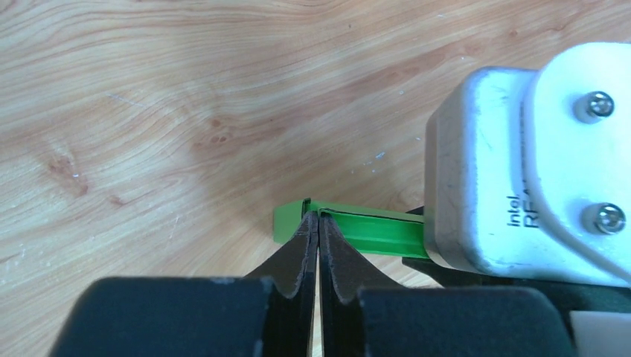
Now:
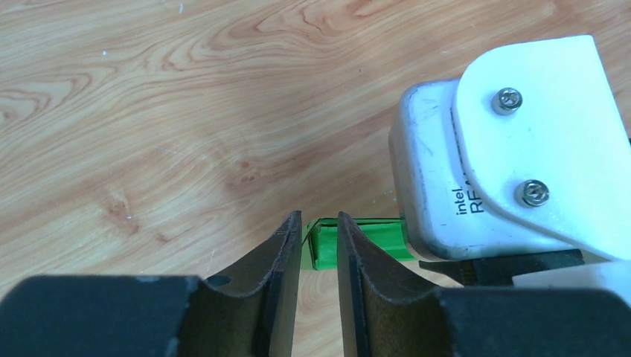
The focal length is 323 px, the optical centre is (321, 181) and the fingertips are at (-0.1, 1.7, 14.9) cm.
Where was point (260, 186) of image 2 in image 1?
[233, 148]
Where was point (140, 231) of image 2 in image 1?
[90, 192]
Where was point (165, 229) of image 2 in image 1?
[121, 191]
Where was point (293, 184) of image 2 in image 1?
[269, 149]
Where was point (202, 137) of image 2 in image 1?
[166, 87]
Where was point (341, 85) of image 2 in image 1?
[328, 41]
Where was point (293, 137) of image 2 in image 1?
[272, 95]
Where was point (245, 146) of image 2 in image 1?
[217, 102]
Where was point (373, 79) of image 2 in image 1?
[362, 38]
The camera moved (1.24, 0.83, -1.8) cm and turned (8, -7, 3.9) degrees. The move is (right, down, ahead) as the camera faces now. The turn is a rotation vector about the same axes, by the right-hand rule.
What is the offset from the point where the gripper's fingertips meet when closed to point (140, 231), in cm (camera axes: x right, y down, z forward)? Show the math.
Same point in image 1: (90, 192)
Lens distortion: small
With the camera's turn undone = (90, 192) rotated by (-8, 7, -3.9) degrees = (144, 249)
Parallax in y = 249 - 231 = 18 px
Pixels from centre = 249 - 181 = 68 px
Depth = (focal length · move down - pixels from centre · move ahead) / parallax = (323 · 0.83 - 68 · (-1.8)) / 18 = (268.09 - (-122.4)) / 18 = 390.49 / 18 = 21.7 cm
Right of the camera = (x - centre x) · depth / focal length = (140 - 321) · 21.7 / 323 = -12.2 cm
Down from the camera = (y - centre y) · depth / focal length = (231 - 181) · 21.7 / 323 = 3.4 cm
Offset = (right, down, depth) - fingertips = (-12.2, 3.4, 21.7) - (-0.1, 1.7, 14.9) = (-12.1, 1.7, 6.8) cm
Would the fingertips close on that exact spot? no
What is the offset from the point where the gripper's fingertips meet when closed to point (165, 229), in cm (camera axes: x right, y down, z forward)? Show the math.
Same point in image 1: (121, 191)
Lens distortion: small
With the camera's turn undone = (121, 191) rotated by (-8, 7, -3.9) degrees = (172, 246)
Parallax in y = 246 - 229 = 17 px
Pixels from centre = 246 - 181 = 65 px
Depth = (focal length · move down - pixels from centre · move ahead) / parallax = (323 · 0.83 - 65 · (-1.8)) / 17 = (268.09 - (-117)) / 17 = 385.09 / 17 = 22.7 cm
Right of the camera = (x - centre x) · depth / focal length = (165 - 321) · 22.7 / 323 = -11.0 cm
Down from the camera = (y - centre y) · depth / focal length = (229 - 181) · 22.7 / 323 = 3.4 cm
Offset = (right, down, depth) - fingertips = (-11.0, 3.4, 22.7) - (-0.1, 1.7, 14.9) = (-10.9, 1.7, 7.8) cm
Would the fingertips close on that exact spot? no
